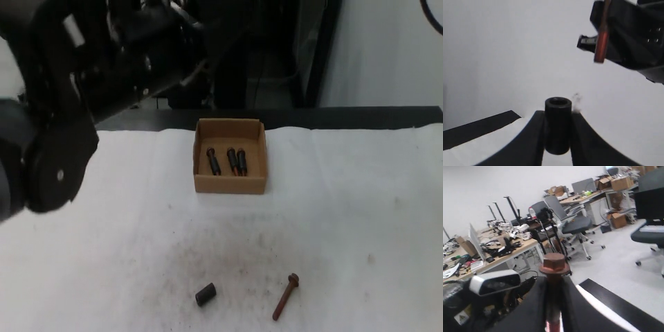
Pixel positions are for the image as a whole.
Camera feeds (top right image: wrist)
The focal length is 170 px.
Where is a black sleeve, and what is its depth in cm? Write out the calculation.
Pixel: (558, 129)
Opposite edges: (558, 96), (558, 154)
Size in pixels = 154 − 96 = 58 px
Actual size ≈ 3.5 cm
Depth = focal length × actual size / size in pixels = 170 × 3.5 / 58 = 10.3 cm
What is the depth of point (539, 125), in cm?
9.4
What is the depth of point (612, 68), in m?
0.568
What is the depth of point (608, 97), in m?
0.587
